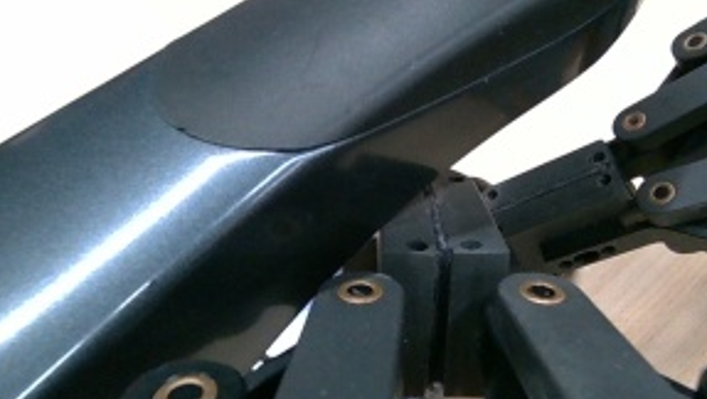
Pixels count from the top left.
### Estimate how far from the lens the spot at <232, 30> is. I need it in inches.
about 3.2 in

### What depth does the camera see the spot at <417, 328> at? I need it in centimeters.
about 8.3 cm

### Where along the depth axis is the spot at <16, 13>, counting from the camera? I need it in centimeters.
about 26.6 cm

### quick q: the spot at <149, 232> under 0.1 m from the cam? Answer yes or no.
yes

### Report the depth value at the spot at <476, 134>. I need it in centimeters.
about 8.4 cm

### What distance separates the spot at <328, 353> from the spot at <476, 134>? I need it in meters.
about 0.042 m

